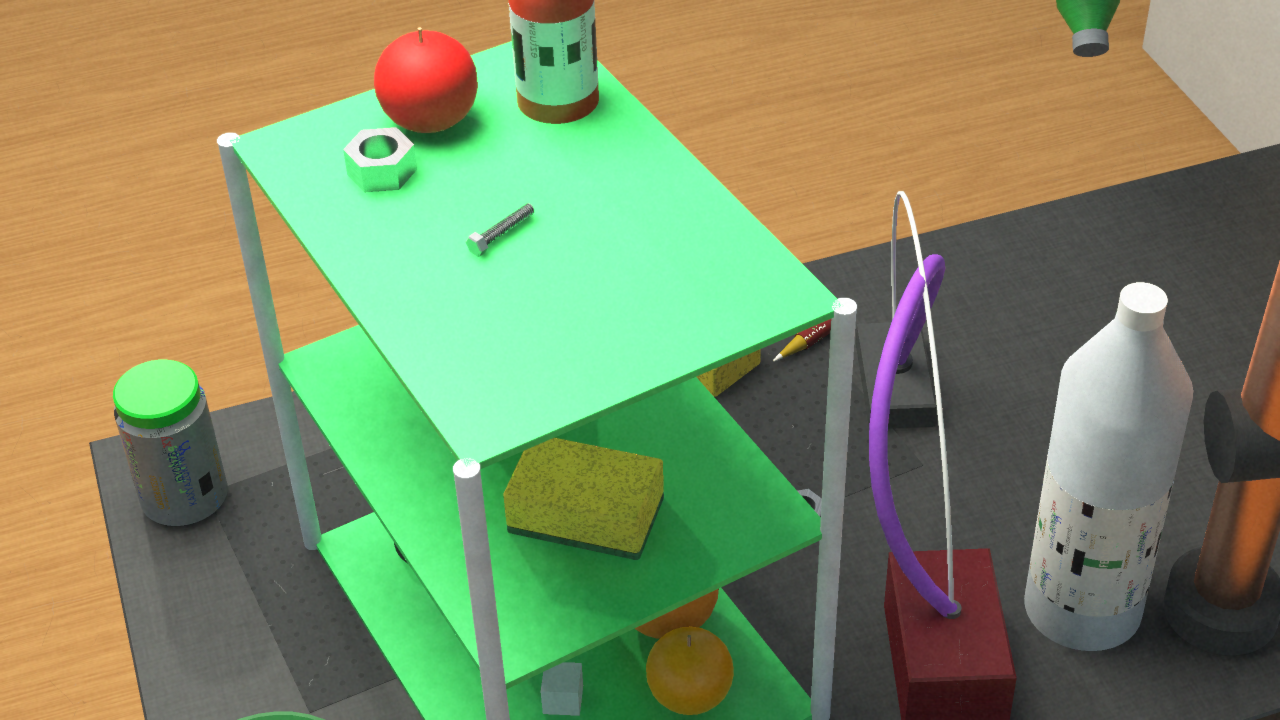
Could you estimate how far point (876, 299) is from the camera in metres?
1.762

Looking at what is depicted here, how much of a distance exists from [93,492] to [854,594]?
57.12 inches

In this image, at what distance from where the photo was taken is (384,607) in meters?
1.513

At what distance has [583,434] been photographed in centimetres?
136.7

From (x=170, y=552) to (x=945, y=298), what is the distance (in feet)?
2.294

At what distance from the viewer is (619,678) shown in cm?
145.9

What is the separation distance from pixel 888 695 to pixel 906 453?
24.5cm

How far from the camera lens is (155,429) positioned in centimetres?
151.1

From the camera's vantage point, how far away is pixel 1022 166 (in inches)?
122.65

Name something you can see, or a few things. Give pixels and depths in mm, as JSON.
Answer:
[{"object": "jar", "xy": [169, 442], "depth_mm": 1517}, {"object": "nut", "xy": [380, 159], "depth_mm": 1244}]

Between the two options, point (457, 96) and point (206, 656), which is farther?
point (206, 656)

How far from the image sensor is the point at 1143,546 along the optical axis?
4.599 ft

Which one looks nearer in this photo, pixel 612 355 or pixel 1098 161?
pixel 612 355

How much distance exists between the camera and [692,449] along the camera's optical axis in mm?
1354

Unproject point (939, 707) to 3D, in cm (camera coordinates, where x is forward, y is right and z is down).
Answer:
(139.9, 21.1, 24.4)

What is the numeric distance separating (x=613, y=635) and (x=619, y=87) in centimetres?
36.4

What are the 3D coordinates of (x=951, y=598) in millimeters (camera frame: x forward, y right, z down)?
(1410, 221, 169)

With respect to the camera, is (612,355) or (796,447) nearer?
(612,355)
